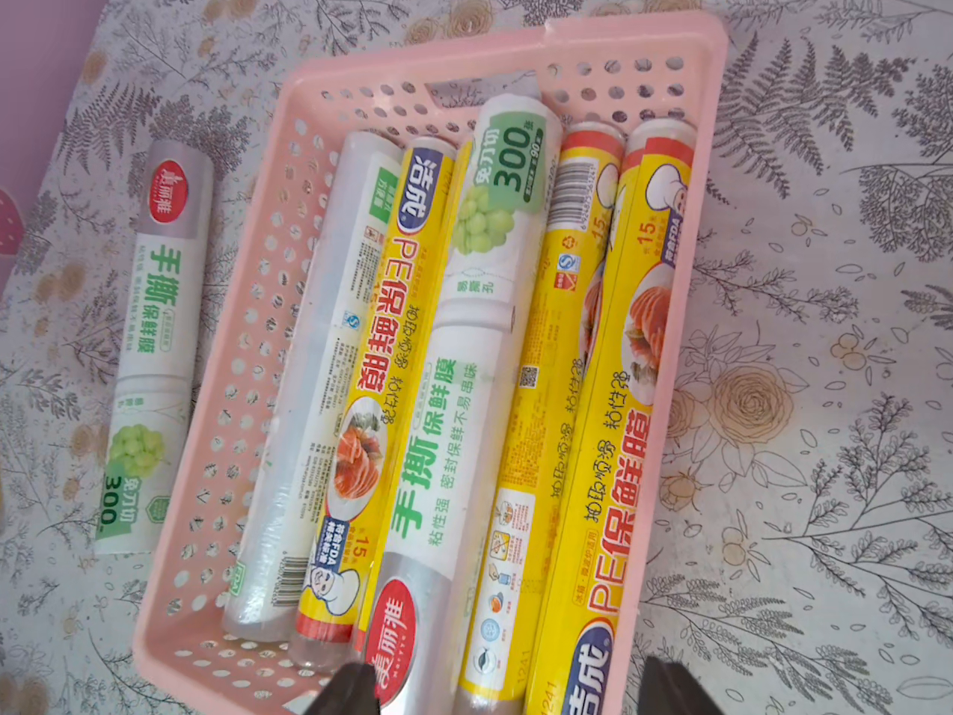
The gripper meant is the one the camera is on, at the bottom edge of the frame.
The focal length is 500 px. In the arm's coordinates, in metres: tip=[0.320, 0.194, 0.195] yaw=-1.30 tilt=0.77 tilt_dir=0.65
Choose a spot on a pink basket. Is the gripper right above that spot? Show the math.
Pink basket: pixel (624, 71)
Going straight down, the gripper lands at: (615, 609)
Error right in the image ≈ 0.020 m
Error up in the image ≈ 0.240 m
Image right, in the arm's axes = (cos(yaw), sin(yaw)) = (cos(-1.30), sin(-1.30)) = (0.267, -0.964)
Image up, in the arm's axes = (-sin(yaw), cos(yaw)) = (0.964, 0.267)
Move = error right · image right + error up · image up = 0.020 · (0.267, -0.964) + 0.240 · (0.964, 0.267) = (0.237, 0.045) m
Goal = tip + move = (0.320, 0.194) + (0.237, 0.045) = (0.557, 0.239) m
Length of the move = √(0.237² + 0.045²) = 0.241 m
Lined up (within 0.02 m)? 0.241 ≥ 0.02, so no
